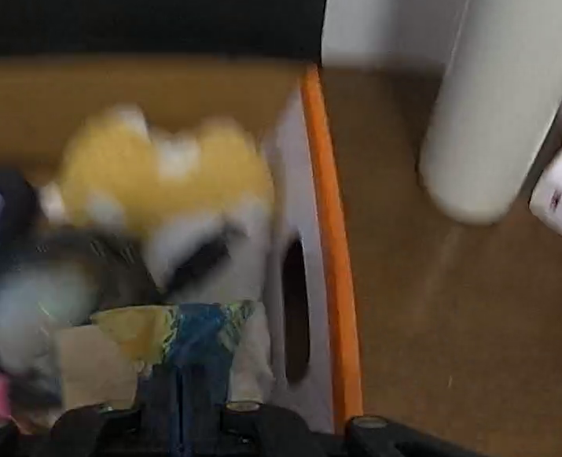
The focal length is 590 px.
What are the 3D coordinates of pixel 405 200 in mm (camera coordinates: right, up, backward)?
(72, 16, -331)

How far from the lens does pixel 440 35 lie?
0.405 m

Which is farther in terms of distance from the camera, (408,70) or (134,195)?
(408,70)

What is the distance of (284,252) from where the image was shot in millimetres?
256

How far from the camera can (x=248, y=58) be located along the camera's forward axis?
11.51 inches

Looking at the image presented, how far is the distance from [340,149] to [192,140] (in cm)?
12.0

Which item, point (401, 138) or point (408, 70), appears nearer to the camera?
point (401, 138)

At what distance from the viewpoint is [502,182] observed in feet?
1.006

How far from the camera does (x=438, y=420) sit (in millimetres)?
251

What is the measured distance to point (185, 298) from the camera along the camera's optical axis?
20.9 centimetres

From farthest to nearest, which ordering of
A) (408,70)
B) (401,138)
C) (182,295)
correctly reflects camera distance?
(408,70) → (401,138) → (182,295)

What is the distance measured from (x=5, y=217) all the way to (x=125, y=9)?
0.121 m

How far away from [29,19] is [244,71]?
0.394 ft

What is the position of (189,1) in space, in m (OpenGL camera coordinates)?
(-0.042, 0.111, -0.270)

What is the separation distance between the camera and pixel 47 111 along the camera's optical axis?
11.11 inches

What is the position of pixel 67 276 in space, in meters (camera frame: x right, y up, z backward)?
(-0.083, -0.019, -0.217)

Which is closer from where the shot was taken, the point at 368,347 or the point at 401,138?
the point at 368,347

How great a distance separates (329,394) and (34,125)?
0.209 meters

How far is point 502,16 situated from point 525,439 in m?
0.192

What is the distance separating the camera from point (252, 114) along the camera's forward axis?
295 mm

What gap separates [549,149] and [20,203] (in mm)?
328

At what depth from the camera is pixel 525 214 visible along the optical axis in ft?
1.095

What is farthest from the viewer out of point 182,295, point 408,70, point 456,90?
point 408,70
